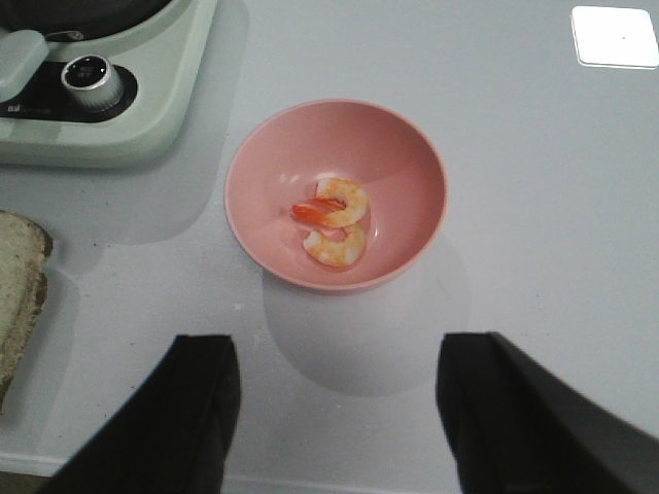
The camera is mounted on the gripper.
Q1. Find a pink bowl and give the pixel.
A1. (x=402, y=175)

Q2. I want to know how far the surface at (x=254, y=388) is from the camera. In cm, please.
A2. About 30.9 cm

